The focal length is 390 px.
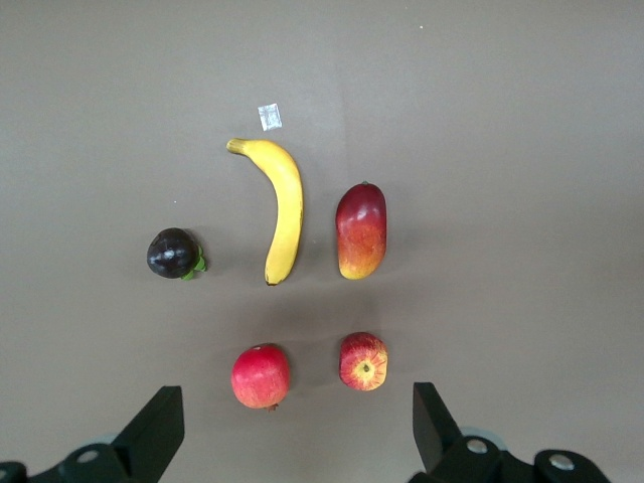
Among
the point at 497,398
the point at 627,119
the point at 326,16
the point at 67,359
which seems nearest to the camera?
the point at 326,16

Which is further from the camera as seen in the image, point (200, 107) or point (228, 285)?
point (228, 285)

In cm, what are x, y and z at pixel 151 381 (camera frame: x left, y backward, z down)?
(24.7, -55.1, 19.3)

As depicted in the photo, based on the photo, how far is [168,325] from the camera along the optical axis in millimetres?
535

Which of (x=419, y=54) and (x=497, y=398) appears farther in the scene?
(x=497, y=398)

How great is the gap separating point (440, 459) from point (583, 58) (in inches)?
22.25

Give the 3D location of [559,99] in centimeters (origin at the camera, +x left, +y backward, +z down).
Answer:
(-30.3, -49.8, -18.9)

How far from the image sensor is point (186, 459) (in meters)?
0.578

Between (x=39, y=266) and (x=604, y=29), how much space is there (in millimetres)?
786

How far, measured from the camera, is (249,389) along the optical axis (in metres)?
0.487

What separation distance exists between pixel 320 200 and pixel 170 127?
0.209 meters

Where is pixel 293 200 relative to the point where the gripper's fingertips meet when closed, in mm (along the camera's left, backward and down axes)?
(28, -312, -117)

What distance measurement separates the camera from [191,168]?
496mm

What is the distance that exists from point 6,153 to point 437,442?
1.943 ft

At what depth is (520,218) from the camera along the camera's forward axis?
0.524 meters

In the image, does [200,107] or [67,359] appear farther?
[67,359]

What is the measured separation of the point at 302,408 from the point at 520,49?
1.849 feet

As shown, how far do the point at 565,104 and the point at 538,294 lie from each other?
0.839 feet

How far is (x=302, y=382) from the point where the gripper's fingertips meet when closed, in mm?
419

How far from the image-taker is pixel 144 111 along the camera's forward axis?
1.576 ft

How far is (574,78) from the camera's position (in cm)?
49.4

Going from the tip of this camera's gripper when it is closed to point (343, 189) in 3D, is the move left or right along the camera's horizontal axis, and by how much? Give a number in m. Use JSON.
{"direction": "right", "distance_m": 0.034}

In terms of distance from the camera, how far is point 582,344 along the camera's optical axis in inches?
22.21

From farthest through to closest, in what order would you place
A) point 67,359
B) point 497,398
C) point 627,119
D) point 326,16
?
1. point 497,398
2. point 67,359
3. point 627,119
4. point 326,16

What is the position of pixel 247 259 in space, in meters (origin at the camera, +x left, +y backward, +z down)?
(0.104, -0.522, 0.018)

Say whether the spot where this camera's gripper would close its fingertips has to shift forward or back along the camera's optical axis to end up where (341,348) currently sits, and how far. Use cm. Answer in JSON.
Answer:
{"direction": "forward", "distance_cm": 35.2}

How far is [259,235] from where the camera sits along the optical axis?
0.517 m
